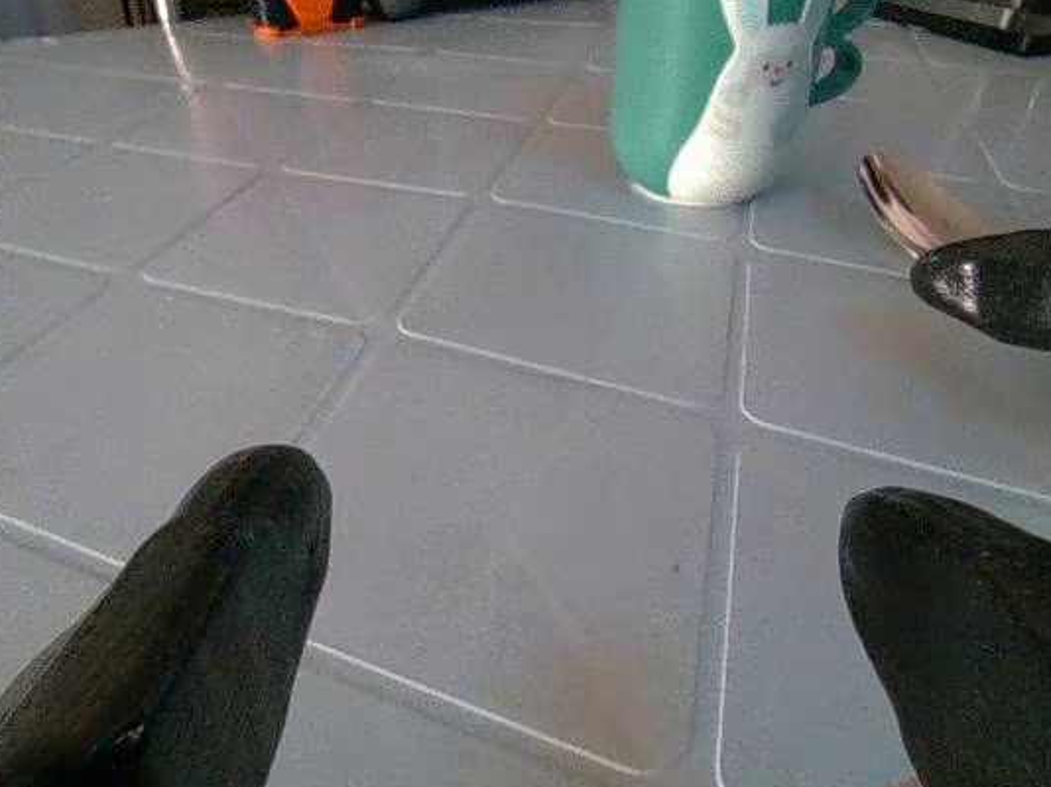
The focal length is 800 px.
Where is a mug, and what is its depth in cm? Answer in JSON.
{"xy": [717, 81], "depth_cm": 27.6}
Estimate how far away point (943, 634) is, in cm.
7.9
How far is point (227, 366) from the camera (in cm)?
23.2
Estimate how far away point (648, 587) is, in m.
0.167
